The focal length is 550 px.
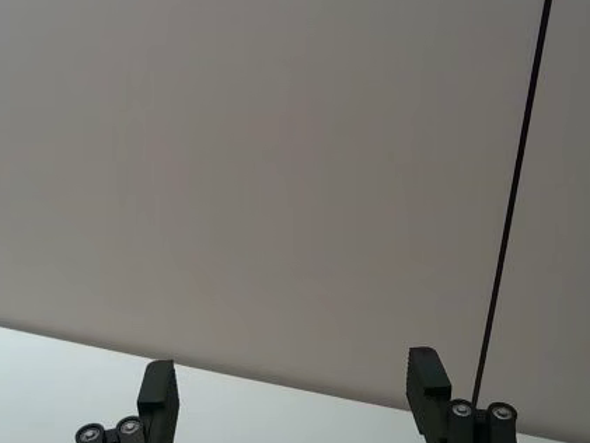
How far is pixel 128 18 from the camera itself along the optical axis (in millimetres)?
401

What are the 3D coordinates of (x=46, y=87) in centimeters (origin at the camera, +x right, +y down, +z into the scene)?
(-20.1, -10.8, 43.9)

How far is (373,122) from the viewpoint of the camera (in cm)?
38.1

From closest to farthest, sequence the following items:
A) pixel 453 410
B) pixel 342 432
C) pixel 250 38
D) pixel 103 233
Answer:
pixel 453 410, pixel 250 38, pixel 342 432, pixel 103 233

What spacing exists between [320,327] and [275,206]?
0.354ft

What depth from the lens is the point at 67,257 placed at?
496 mm

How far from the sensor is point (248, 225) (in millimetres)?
436

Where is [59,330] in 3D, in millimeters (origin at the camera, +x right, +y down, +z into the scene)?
(-229, 106, 527)

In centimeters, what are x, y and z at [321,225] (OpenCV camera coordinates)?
(2.0, 0.3, 41.9)

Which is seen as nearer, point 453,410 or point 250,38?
point 453,410

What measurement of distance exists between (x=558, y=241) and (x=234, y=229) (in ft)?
0.770

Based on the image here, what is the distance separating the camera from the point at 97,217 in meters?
0.472

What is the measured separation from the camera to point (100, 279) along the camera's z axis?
1.623ft

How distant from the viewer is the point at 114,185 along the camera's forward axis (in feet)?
1.497

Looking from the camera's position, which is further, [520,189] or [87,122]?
[87,122]

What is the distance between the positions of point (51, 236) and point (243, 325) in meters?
0.194

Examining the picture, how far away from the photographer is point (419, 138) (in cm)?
37.6

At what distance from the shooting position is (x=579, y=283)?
0.383m

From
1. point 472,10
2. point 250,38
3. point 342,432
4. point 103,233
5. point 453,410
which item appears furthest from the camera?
point 103,233

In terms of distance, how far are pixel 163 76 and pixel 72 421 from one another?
10.91 inches

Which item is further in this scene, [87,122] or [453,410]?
[87,122]

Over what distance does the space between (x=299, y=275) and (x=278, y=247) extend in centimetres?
2.8

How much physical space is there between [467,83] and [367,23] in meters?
0.075
